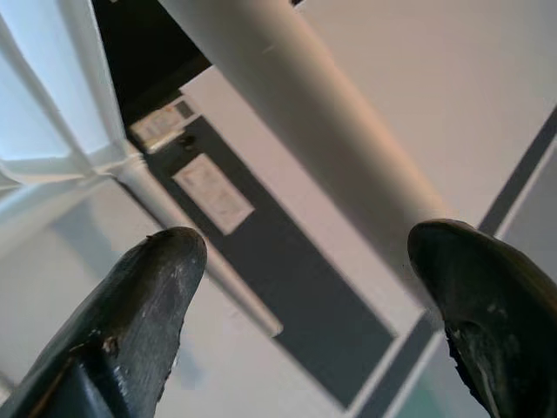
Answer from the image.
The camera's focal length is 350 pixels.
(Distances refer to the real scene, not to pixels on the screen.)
Checking: how far is point (506, 84) from point (517, 97)? Reply in plain English.
=> My estimate is 40 mm.
Checking: how far is point (478, 365) from point (475, 270)? Reply in plain English.
=> My estimate is 19 mm.
Checking: how far is point (525, 47) from point (162, 259)? Reply in plain English.
=> My estimate is 1073 mm.
